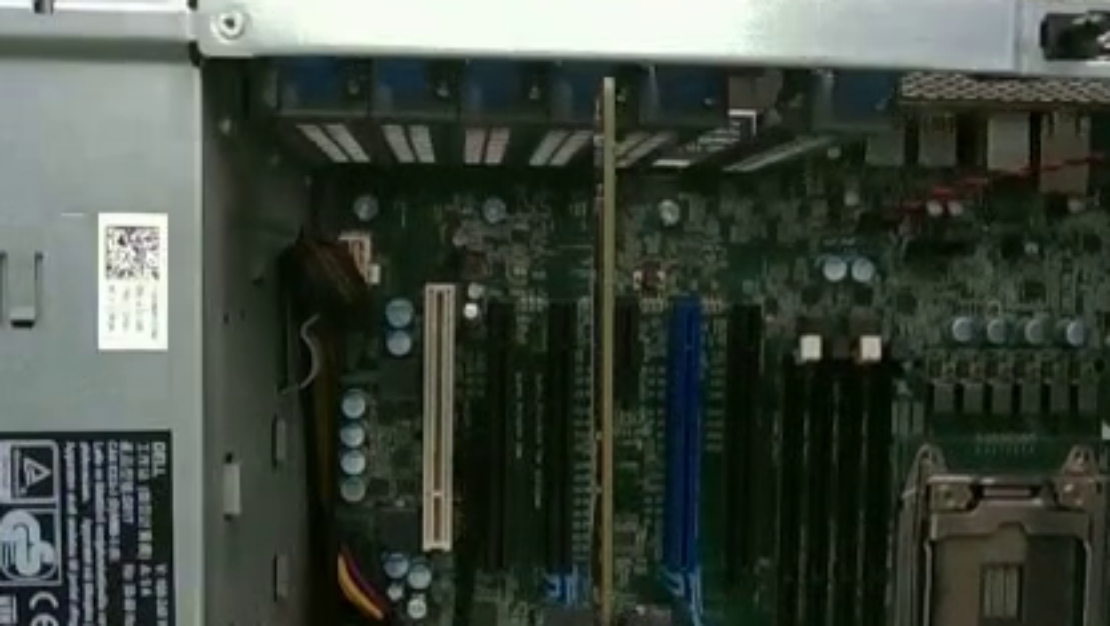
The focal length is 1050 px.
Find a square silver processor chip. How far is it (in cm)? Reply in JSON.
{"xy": [1004, 552], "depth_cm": 36.4}
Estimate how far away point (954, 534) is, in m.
0.36
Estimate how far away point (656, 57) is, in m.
0.20
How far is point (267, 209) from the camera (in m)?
0.27
